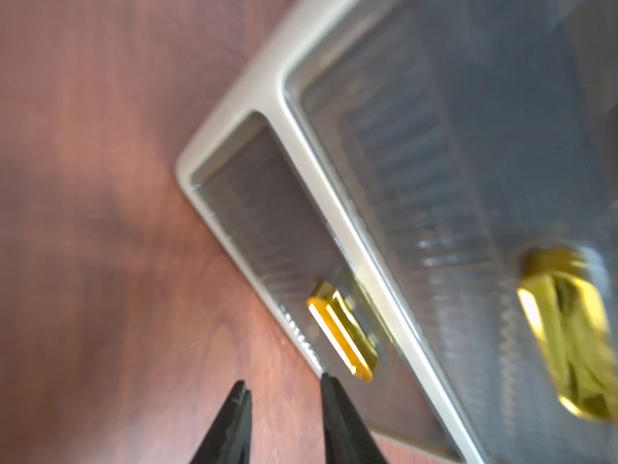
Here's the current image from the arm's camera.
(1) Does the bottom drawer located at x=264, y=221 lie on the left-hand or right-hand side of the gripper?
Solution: left
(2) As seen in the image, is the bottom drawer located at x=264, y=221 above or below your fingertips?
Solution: above
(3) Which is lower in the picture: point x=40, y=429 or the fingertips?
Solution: point x=40, y=429
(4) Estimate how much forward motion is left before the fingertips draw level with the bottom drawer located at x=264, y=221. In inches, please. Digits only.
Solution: 2
